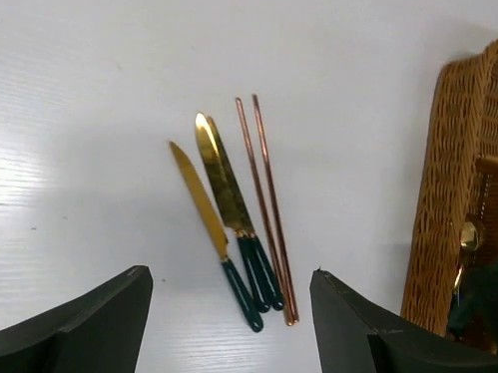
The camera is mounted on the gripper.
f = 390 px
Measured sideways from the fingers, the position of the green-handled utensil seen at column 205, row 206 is 3.0 cm left.
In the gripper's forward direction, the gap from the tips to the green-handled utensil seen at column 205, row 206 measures 15.8 cm.
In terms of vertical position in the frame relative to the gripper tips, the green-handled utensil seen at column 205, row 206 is further up.
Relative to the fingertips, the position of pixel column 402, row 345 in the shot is lower.
